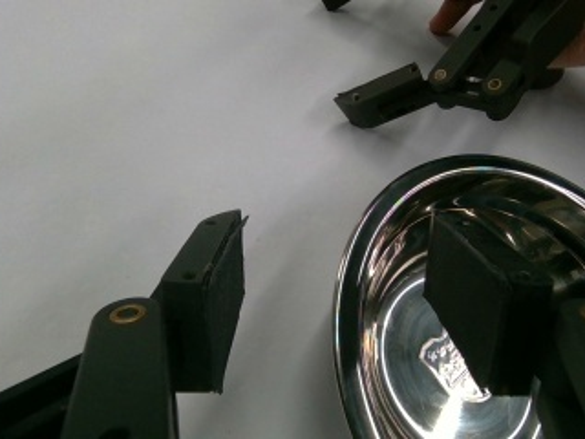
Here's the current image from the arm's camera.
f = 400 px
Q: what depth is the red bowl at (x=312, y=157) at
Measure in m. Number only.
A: Red bowl not visible.
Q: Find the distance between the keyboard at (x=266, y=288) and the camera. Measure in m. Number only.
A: No keyboard visible.
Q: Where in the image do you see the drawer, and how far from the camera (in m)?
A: Not in the image.
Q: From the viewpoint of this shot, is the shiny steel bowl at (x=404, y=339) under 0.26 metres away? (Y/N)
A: Y.
